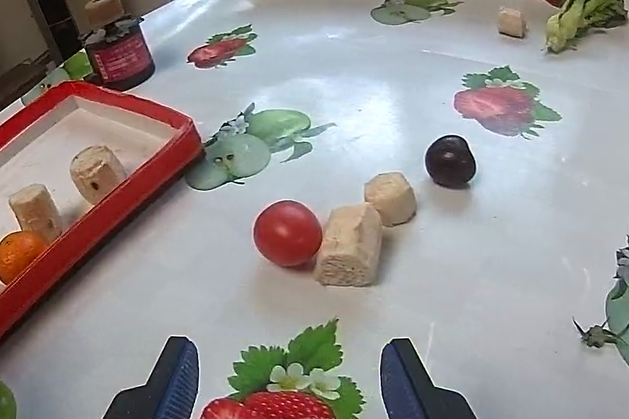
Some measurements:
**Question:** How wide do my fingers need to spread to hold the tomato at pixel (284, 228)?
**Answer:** 1.3 inches

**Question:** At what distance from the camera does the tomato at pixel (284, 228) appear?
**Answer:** 8.5 inches

